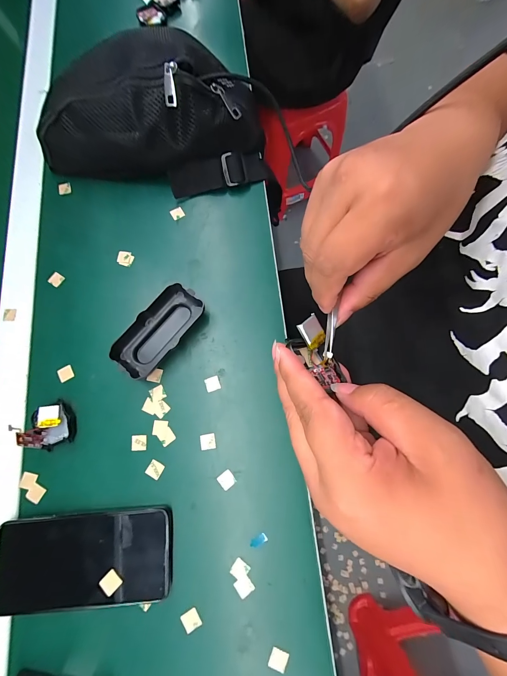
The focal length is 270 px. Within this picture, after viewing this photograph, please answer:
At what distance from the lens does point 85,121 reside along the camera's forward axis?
0.312 metres

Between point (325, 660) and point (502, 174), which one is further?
point (325, 660)

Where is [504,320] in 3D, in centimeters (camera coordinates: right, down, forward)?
(16.7, -1.2, 18.2)

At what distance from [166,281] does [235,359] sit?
13.2 cm

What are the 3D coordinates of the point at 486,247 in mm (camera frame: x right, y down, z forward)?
(169, -66, 198)

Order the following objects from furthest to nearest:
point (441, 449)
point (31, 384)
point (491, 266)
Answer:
point (31, 384)
point (491, 266)
point (441, 449)

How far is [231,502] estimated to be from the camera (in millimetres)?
280

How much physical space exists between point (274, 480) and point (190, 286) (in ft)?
0.786

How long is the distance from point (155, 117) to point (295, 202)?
3.016 feet

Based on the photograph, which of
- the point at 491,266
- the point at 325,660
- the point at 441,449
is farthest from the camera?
the point at 325,660

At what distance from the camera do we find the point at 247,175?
0.356 meters

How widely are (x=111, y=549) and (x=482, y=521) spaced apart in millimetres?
304

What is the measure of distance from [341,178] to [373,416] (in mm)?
128

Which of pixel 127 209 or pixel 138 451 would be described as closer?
pixel 138 451

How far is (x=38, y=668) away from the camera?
249 mm

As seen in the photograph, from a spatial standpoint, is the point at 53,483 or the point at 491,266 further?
the point at 53,483

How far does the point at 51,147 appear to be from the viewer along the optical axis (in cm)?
33.5

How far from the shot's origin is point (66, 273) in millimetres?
341

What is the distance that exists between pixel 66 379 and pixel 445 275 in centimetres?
39.7

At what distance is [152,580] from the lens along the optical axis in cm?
25.7

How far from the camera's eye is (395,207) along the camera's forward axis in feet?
0.440

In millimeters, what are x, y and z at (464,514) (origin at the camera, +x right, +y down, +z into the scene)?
(88, 74, 114)

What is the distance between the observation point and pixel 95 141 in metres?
0.323
